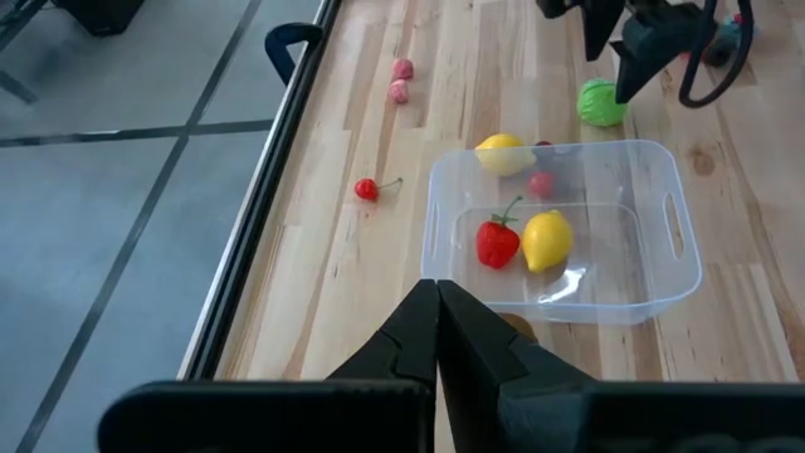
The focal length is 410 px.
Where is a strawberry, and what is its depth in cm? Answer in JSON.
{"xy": [496, 243], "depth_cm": 37.7}
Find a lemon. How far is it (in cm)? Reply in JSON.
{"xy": [546, 239], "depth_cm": 35.5}
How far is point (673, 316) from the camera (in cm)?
33.2
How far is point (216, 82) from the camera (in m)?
2.143
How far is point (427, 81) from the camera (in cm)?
54.2
